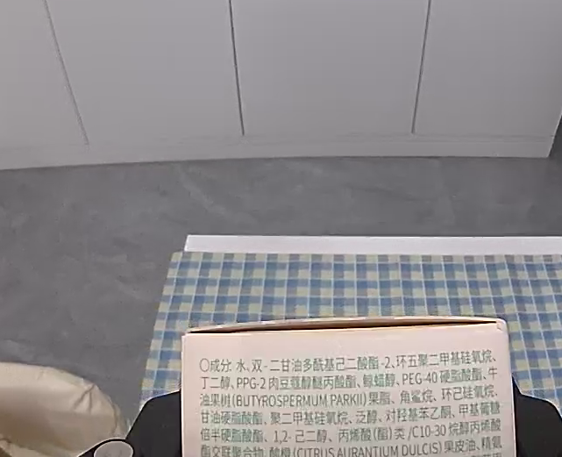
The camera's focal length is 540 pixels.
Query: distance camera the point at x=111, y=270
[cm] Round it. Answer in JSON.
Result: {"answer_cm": 131}
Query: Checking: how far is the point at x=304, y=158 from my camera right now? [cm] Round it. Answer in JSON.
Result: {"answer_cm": 155}
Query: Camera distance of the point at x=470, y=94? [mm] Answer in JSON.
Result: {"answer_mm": 1349}
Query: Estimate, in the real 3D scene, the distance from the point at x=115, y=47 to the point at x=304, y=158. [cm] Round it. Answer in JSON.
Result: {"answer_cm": 61}
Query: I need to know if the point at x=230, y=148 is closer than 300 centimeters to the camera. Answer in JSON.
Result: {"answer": true}
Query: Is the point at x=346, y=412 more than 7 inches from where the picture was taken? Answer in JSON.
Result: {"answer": false}
